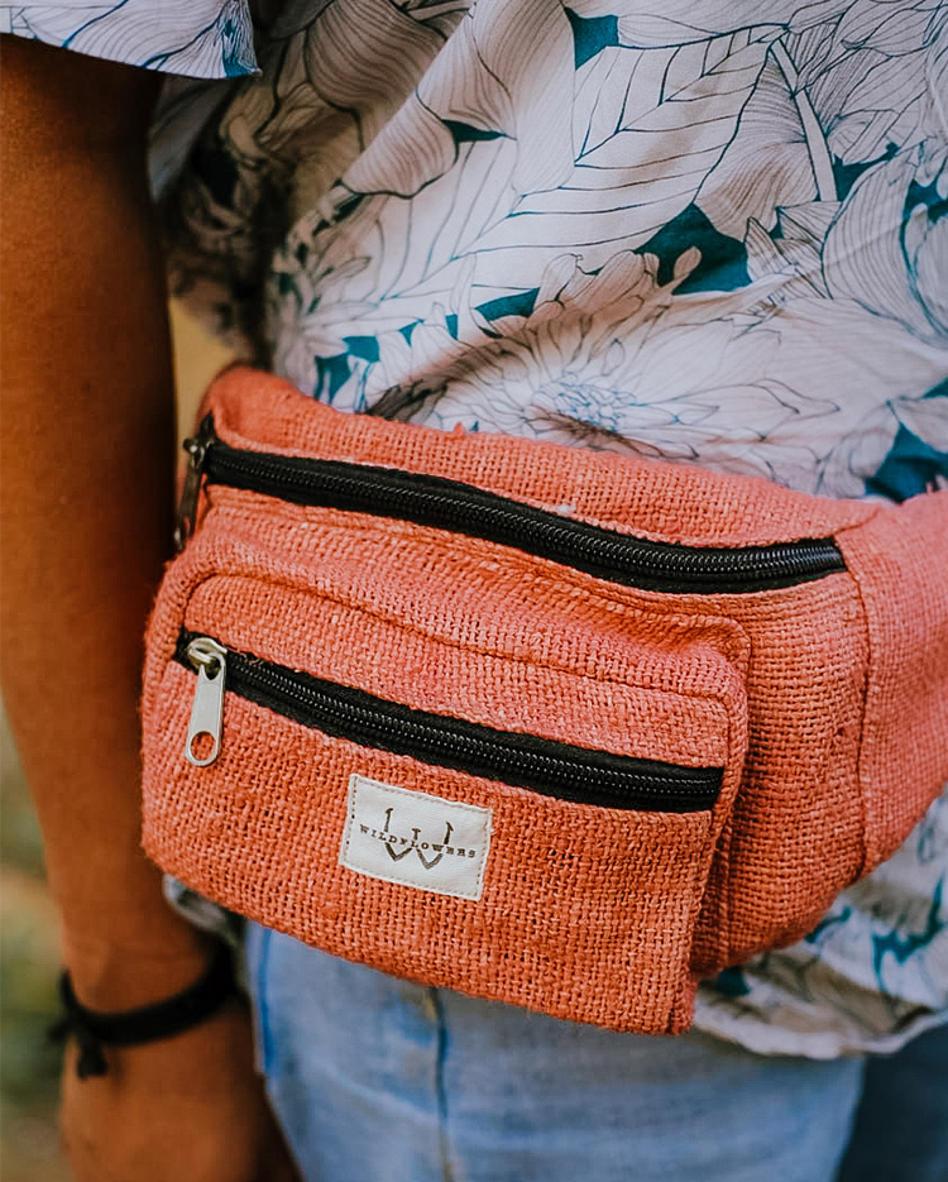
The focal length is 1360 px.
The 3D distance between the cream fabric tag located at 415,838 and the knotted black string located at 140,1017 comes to one hundred seventy millimetres.
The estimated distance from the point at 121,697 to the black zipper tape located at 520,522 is one hundred fifty-eight millimetres.
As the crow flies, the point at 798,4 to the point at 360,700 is two hundred twenty-one millimetres.
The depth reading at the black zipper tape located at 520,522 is three hundred eighty millimetres.
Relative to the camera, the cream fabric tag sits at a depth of three hundred seventy-three millimetres.
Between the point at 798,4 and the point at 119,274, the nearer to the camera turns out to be the point at 798,4.
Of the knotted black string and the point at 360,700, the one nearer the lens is the point at 360,700.
